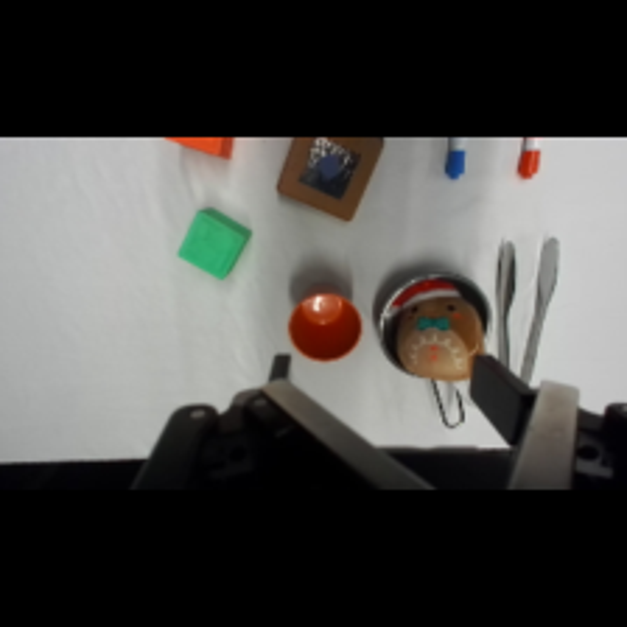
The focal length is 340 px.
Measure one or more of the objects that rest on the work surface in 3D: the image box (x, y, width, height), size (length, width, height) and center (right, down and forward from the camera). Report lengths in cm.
- orange cup: [288, 294, 73, 67]; [8.3, 6.4, 6.3]; [1.3, 1.5, 42.5] cm

